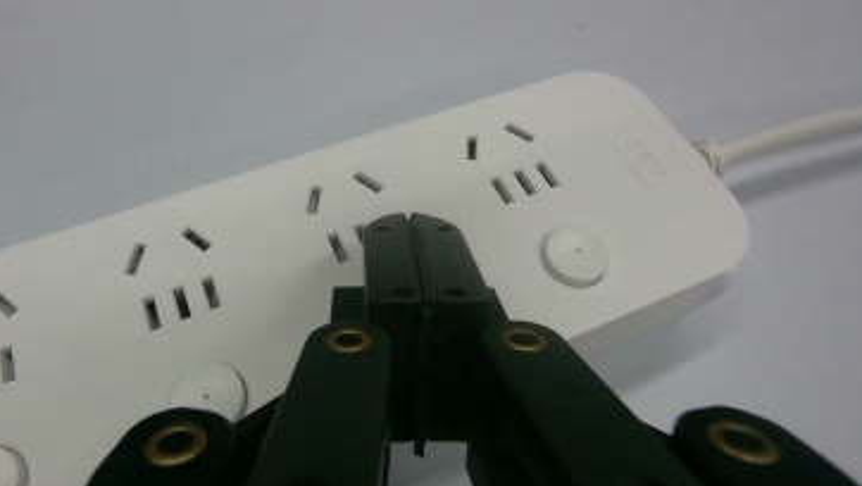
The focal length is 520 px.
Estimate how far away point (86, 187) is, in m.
0.166
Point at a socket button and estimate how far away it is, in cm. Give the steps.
Location: (577, 256)
Opposite edges: (544, 257), (608, 257)
Apparent size = 608 − 544 = 64 px
True size ≈ 1.5 cm
Distance from the camera = focal length × true size ÷ apparent size = 520 × 1.5 ÷ 64 = 12.2 cm
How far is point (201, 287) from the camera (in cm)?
11.3
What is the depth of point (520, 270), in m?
0.118
